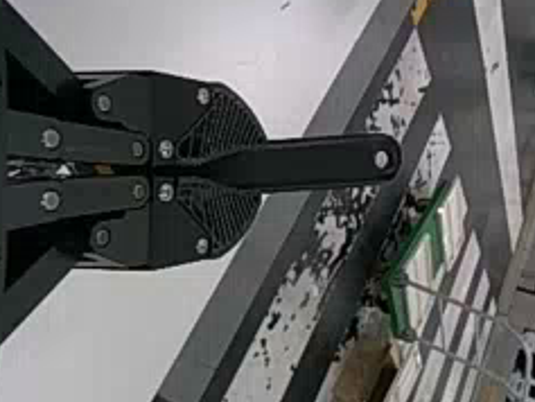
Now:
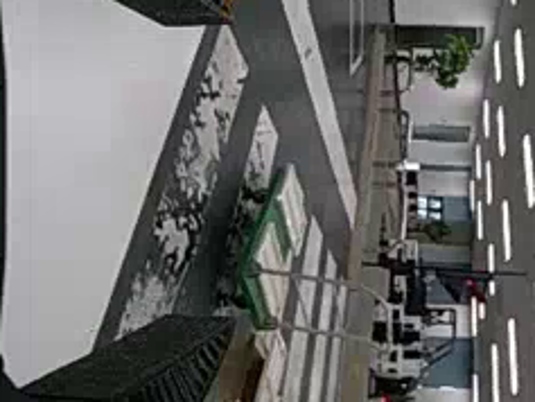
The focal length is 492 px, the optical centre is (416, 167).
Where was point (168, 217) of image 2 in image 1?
[330, 214]
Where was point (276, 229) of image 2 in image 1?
[431, 242]
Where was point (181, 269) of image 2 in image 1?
[334, 264]
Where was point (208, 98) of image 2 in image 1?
[387, 104]
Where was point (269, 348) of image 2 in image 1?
[404, 358]
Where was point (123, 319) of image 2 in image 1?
[273, 303]
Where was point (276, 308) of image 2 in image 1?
[417, 321]
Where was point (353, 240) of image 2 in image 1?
[511, 263]
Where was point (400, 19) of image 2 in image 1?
out of view
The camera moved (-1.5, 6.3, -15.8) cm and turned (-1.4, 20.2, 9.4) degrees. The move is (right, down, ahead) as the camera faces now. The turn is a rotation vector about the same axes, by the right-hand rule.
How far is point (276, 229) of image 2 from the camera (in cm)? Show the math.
Same point in image 1: (431, 242)
Lens distortion: small
Without the rotation = (431, 242) rotated by (1.4, -20.2, -9.4) degrees = (265, 244)
Parallax in y = 244 − 229 = 15 px
Pixels from centre = 244 − 167 = 77 px
Depth = (focal length × move down − pixels from centre × move ahead) / parallax = (492 × 6.3 − 77 × (-15.8)) / 15 = (3099.6 − (-1216.6)) / 15 = 4316.2 / 15 = 287.7 cm
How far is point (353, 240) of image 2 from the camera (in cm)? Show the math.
Same point in image 1: (511, 263)
Lens distortion: small
Without the rotation = (511, 263) rotated by (1.4, -20.2, -9.4) degrees = (350, 247)
Parallax in y = 247 − 240 = 7 px, too small to triangulate
Depth by eye ≈ 703.4 cm
